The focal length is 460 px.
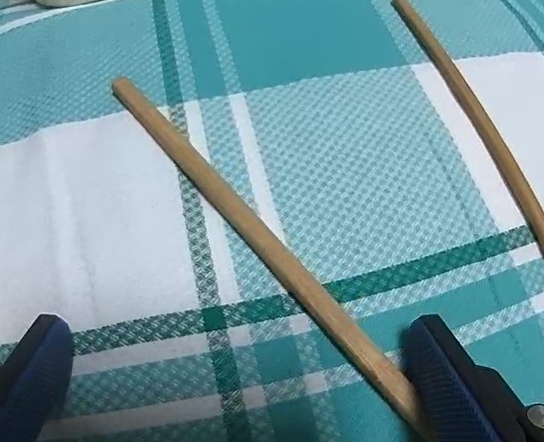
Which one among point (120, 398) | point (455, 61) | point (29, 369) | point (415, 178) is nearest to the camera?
point (29, 369)

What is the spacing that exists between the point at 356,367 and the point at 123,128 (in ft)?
0.343

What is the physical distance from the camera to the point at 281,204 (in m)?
0.136

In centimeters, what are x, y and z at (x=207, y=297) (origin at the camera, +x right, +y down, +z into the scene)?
(-1.7, 2.0, 12.1)

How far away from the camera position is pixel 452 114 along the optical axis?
15.5 cm

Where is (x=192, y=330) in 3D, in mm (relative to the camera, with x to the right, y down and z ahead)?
(-20, 28, 116)

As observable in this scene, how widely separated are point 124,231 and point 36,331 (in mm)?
42

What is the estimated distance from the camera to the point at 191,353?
0.371 feet

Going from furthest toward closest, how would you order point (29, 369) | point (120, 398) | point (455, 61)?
1. point (455, 61)
2. point (120, 398)
3. point (29, 369)

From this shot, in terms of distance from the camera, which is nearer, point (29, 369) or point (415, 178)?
point (29, 369)

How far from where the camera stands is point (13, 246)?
0.126m

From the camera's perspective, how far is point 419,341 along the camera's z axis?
0.109 m

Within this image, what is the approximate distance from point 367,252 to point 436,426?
0.053 metres

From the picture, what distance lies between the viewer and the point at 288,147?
0.478ft

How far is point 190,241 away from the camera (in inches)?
5.05

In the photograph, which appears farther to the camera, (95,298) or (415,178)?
(415,178)

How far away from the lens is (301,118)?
0.151 metres

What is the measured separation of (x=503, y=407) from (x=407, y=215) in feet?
0.227

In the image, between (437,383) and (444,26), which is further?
(444,26)

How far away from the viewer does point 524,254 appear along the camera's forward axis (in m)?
0.130

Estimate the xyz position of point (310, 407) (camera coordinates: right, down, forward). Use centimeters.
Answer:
(1.0, 4.6, 10.8)

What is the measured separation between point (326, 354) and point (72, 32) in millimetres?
160
